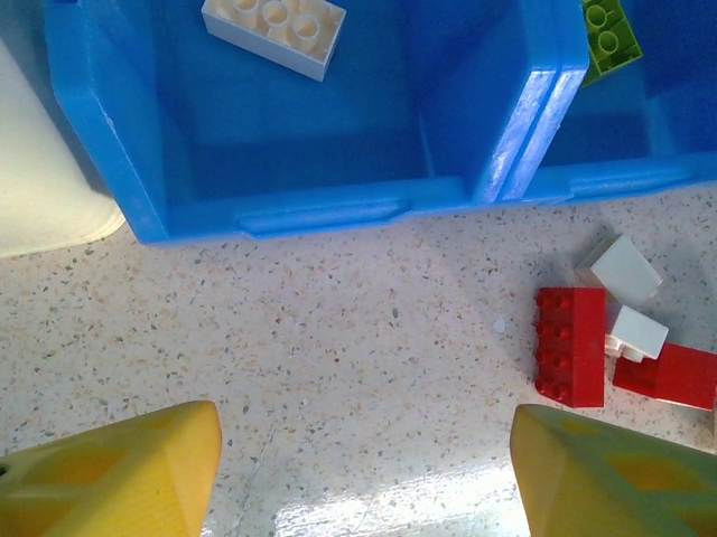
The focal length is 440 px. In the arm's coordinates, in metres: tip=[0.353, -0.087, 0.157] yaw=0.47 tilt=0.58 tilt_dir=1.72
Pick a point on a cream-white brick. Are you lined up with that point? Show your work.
Cream-white brick: pixel (275, 31)
Spot straight below the gripper: (312, 349)
Offset right in the image ≈ -0.022 m
Offset up in the image ≈ 0.158 m
Image right, in the arm's axes = (cos(yaw), sin(yaw)) = (cos(0.47), sin(0.47)) = (0.892, 0.453)
Image up, in the arm's axes = (-sin(yaw), cos(yaw)) = (-0.453, 0.892)
Move = offset right · image right + offset up · image up = -0.022 · (0.892, 0.453) + 0.158 · (-0.453, 0.892) = (-0.091, 0.131) m
New position = tip + move = (0.353, -0.087) + (-0.091, 0.131) = (0.262, 0.044) m
Length of the move = √((-0.091)² + 0.131²) = 0.160 m
Lined up (within 0.02 m)? 0.160 ≥ 0.02, so no
